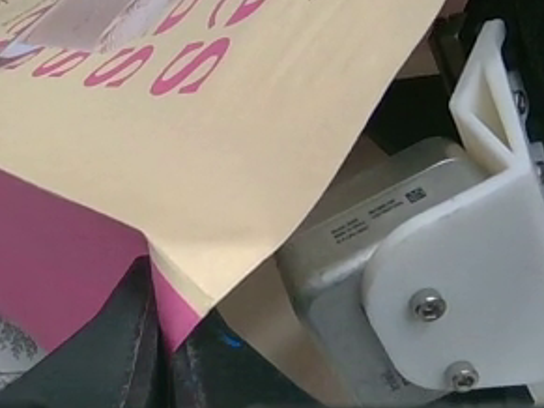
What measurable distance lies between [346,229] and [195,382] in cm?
5.4

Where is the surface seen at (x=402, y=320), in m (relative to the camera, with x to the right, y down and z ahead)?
(0.022, 0.020, 0.128)

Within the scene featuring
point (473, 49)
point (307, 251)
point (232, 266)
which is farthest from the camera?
point (473, 49)

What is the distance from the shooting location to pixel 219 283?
0.110 m

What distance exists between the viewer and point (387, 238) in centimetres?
12.4

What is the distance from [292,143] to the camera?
0.128 meters

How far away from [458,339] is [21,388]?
3.12 inches

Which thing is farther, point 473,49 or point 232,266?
point 473,49

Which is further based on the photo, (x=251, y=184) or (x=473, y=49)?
(x=473, y=49)

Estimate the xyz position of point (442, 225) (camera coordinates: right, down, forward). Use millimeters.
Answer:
(27, 3, 121)

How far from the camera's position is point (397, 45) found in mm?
131

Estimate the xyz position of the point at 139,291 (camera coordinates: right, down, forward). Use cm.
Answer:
(-2.2, 1.4, 11.9)

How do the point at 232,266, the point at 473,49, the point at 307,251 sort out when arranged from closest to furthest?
the point at 232,266 → the point at 307,251 → the point at 473,49

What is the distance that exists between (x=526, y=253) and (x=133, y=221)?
2.62 inches

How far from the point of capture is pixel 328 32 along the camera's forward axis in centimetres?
14.5

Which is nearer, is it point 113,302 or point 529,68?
point 113,302

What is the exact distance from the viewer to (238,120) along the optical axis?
0.462 feet

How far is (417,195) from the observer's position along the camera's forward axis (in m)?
0.131

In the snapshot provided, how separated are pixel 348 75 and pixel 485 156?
28 mm

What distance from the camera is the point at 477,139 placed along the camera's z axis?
136 millimetres

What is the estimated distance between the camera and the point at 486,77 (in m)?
0.146

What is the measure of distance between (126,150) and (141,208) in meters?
0.023
